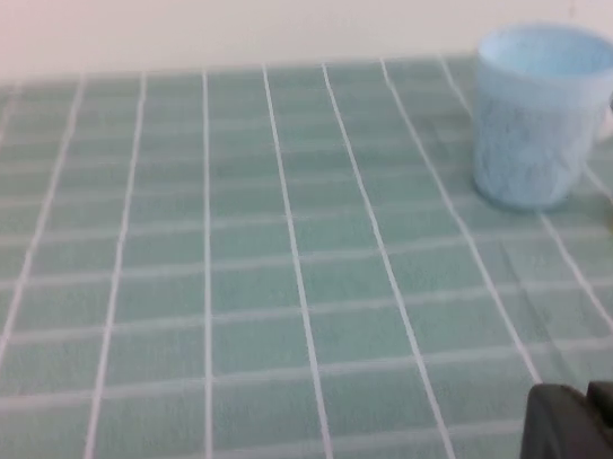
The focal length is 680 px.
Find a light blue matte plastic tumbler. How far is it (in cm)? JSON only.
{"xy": [546, 111], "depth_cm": 36.0}
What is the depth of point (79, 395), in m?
0.304
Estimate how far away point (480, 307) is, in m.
0.345
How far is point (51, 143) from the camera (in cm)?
48.3
